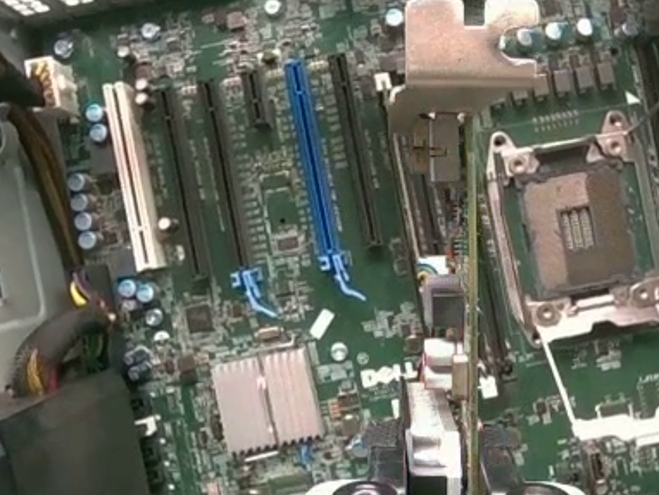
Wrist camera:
the surface at (326, 326) distance from lens: 321mm
estimated depth of the surface at (378, 413): 320mm
the surface at (523, 109) distance from the surface at (275, 423): 185mm
the surface at (275, 423) camera depth: 313mm
